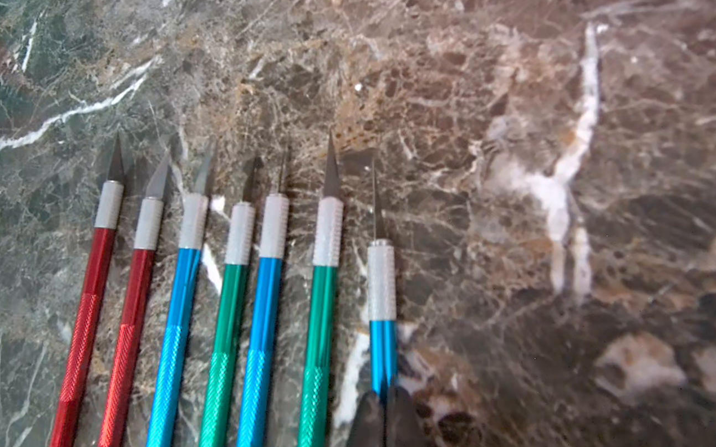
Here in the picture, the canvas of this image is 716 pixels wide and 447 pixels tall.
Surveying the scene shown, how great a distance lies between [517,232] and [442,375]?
0.136ft

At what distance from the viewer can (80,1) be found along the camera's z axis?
0.250 meters

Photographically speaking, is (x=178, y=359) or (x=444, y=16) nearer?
(x=444, y=16)

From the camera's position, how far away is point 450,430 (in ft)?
0.328

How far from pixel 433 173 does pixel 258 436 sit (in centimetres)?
9.3

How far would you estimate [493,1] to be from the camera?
0.372ft

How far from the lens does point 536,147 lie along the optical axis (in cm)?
10.0

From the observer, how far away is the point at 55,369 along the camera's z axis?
0.605 ft

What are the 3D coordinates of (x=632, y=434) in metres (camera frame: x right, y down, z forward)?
(0.061, 0.043, 0.082)

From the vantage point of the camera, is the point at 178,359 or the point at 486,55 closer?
the point at 486,55

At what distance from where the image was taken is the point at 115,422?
0.152 meters

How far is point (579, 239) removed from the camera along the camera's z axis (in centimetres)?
9.2

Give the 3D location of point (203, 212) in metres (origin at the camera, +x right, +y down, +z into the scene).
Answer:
(-0.061, -0.005, 0.154)

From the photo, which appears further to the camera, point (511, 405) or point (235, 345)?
point (235, 345)

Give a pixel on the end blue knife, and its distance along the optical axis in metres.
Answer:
(382, 345), 0.108 metres

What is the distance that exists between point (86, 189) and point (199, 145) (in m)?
0.081

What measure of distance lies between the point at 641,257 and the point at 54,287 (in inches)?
9.66

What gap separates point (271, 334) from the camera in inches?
5.00
